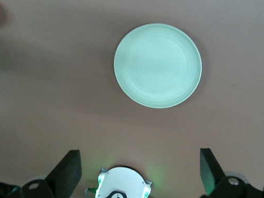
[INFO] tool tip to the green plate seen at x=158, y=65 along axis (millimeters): 379
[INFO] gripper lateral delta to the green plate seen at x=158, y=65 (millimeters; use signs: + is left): -25
